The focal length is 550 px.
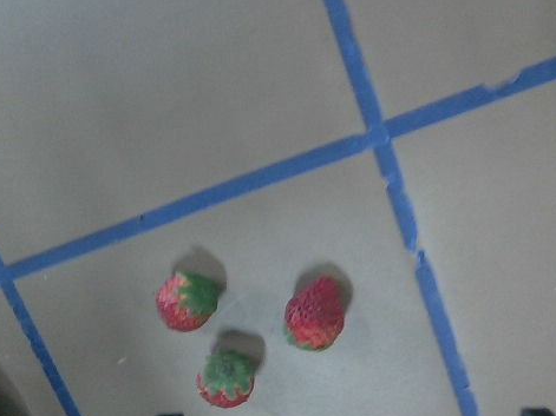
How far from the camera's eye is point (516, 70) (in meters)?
0.250

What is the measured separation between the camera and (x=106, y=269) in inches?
12.59

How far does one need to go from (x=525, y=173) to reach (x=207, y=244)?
169 millimetres

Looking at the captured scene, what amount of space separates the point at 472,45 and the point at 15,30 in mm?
231

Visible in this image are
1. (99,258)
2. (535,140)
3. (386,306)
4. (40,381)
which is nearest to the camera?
(535,140)

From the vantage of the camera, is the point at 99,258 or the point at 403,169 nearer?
the point at 403,169

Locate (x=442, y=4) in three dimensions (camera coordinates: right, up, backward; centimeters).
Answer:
(7.5, 9.4, -25.0)

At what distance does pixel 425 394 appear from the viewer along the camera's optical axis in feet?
0.978

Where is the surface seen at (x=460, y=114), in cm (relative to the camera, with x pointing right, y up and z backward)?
(8.8, 4.5, -26.0)

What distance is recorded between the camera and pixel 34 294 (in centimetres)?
33.4

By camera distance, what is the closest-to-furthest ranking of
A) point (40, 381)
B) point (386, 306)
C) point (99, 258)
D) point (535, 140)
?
point (535, 140) → point (386, 306) → point (99, 258) → point (40, 381)

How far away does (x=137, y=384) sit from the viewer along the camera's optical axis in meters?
0.335

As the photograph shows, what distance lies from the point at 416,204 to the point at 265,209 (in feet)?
0.258

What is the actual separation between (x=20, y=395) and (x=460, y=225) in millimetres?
292

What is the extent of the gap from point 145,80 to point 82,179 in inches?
2.65

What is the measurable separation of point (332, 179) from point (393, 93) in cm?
5.2

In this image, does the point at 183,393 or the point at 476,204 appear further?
the point at 183,393

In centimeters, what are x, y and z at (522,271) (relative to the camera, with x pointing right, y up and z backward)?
(12.4, -3.2, -27.2)

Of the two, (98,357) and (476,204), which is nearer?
(476,204)

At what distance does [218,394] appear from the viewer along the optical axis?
29.3 centimetres

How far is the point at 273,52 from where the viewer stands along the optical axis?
27.1cm

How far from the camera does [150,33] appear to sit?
28.1 centimetres

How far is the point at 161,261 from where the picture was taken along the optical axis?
12.26 inches
